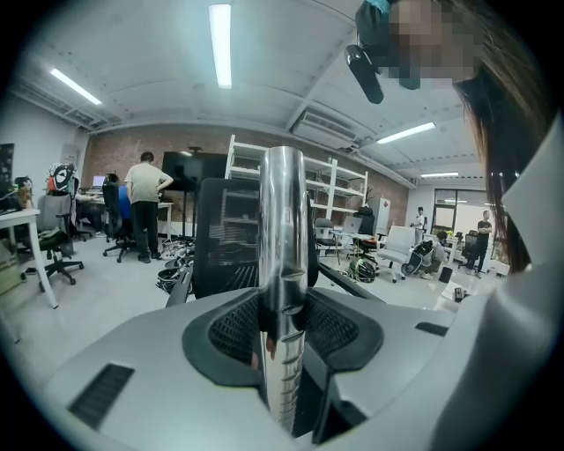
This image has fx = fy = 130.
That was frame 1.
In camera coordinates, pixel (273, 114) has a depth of 2.59 metres.
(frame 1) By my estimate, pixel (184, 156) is 2.00 metres from the camera.
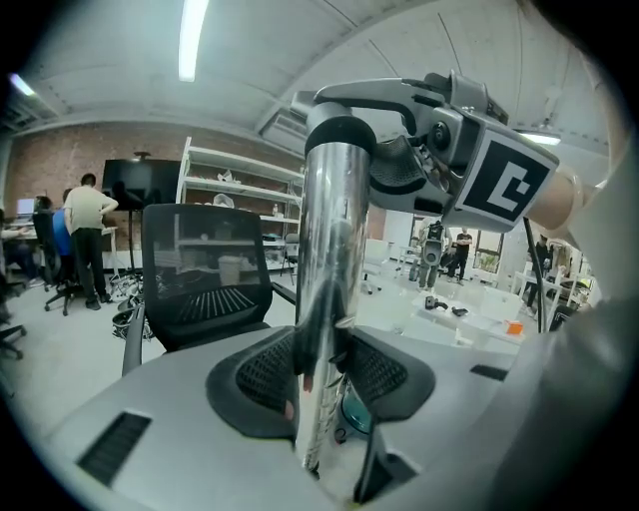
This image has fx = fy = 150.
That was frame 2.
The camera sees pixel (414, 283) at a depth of 3.31 metres.
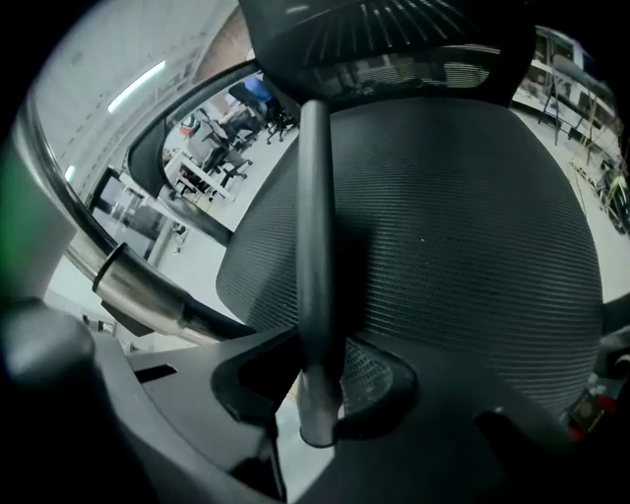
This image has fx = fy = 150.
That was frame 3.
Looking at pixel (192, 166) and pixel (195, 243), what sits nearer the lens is pixel (192, 166).
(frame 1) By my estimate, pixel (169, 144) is 2.20 metres from the camera.
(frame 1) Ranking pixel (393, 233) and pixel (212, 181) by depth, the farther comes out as pixel (393, 233).
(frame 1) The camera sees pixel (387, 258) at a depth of 1.84 metres.
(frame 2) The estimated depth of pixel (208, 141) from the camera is 2.04 metres.
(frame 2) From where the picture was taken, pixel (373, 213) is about 5.93 metres away.
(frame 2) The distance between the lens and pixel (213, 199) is 2.36 metres.
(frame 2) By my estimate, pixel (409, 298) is 2.40 metres from the camera.
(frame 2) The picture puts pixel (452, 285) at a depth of 3.40 metres.
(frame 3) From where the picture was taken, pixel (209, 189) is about 2.34 metres away.
